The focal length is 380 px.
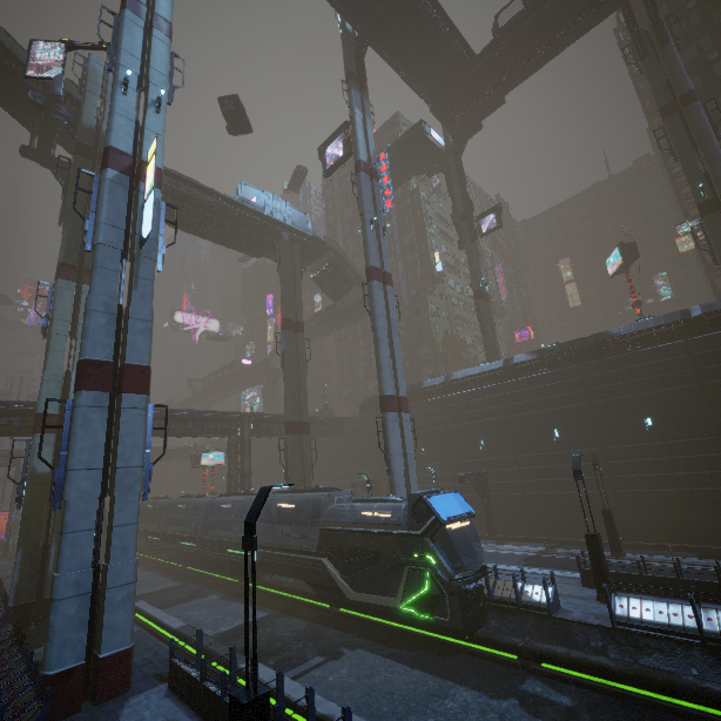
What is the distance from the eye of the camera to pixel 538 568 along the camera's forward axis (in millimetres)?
19980

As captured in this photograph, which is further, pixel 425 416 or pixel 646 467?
pixel 425 416

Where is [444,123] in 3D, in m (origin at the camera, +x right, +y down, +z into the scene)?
(9.10, -25.69, 41.34)

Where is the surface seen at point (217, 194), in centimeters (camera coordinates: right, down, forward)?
(-1243, -1443, 3268)

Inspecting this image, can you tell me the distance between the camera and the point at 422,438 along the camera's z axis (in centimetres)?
3647

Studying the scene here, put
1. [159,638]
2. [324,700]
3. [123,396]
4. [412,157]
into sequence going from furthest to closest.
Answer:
[412,157] → [159,638] → [123,396] → [324,700]

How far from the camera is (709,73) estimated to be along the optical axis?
32900 millimetres

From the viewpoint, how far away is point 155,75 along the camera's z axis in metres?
17.5

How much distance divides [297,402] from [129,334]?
1890 centimetres

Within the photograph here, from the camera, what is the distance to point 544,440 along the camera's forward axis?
2889 cm

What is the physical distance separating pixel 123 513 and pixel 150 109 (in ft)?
56.0

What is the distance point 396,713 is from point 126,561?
30.9 ft

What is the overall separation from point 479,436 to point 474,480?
166 inches

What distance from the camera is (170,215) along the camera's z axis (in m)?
31.8

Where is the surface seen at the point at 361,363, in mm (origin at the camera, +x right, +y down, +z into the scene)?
(67, 505, 60132)

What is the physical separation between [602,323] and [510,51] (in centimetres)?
6168

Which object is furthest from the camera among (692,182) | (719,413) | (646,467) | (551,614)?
(692,182)

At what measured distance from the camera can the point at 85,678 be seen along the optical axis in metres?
10.8

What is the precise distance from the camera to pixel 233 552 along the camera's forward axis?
24578mm

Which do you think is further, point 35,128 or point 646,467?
point 35,128

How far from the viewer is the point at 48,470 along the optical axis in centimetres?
1915

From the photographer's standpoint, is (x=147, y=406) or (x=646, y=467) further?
(x=646, y=467)

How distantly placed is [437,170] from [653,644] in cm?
4654
